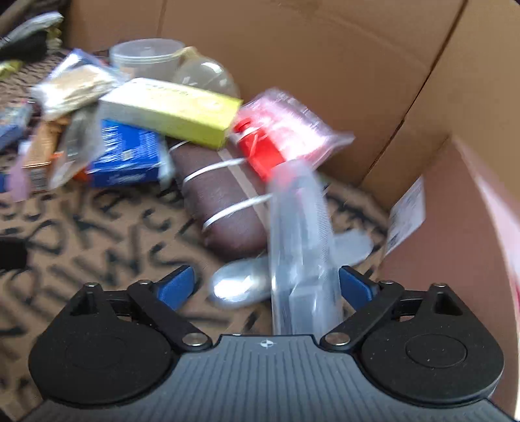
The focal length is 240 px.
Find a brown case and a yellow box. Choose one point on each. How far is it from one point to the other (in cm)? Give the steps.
Brown case: pixel (239, 235), depth ≈ 16.6 cm
Yellow box: pixel (181, 112), depth ≈ 18.4 cm
Gap across the image ≈ 11.2 cm
Depth gap = 18.4 - 16.6 = 1.8 cm
Straight-line distance = √(gap across the image² + depth gap²) = √(11.2² + 1.8²) = 11.3 cm
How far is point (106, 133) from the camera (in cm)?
16.7
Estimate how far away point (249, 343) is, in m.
0.056
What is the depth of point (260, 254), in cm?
17.4
